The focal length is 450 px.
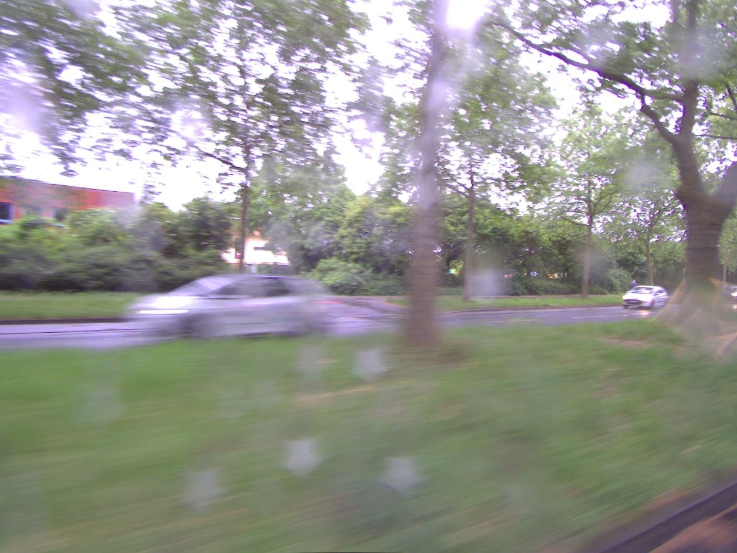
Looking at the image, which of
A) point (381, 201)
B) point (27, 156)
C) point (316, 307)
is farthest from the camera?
point (381, 201)

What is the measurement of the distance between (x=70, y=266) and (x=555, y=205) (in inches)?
1123

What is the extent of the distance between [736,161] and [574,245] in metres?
35.3

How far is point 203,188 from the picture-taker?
24868 mm

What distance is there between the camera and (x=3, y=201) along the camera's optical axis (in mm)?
29690

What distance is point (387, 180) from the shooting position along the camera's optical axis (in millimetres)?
23429

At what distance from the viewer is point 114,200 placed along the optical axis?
101 feet

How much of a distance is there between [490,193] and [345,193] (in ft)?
41.9

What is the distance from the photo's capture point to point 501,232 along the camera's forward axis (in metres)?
33.8

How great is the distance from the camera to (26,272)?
18571 millimetres

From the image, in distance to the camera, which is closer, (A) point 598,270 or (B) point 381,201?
(B) point 381,201

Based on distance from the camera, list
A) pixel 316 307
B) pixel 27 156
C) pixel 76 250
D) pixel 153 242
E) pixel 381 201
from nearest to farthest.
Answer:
pixel 316 307 < pixel 27 156 < pixel 76 250 < pixel 153 242 < pixel 381 201

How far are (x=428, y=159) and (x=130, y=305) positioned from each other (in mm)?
11804

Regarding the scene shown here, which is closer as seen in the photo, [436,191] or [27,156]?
[436,191]

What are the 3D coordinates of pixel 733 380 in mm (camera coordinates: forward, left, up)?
(5109, -3982, -1097)

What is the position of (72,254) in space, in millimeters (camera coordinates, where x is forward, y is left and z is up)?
(20418, 13674, 973)

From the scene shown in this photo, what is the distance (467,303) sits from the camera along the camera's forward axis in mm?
22878

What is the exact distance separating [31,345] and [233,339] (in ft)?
8.05

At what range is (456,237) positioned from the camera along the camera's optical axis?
122ft

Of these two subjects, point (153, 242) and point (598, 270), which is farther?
point (598, 270)

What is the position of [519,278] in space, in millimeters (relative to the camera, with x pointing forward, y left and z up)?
(38679, -12644, -157)

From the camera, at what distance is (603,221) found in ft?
125

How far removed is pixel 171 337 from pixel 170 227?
69.3ft
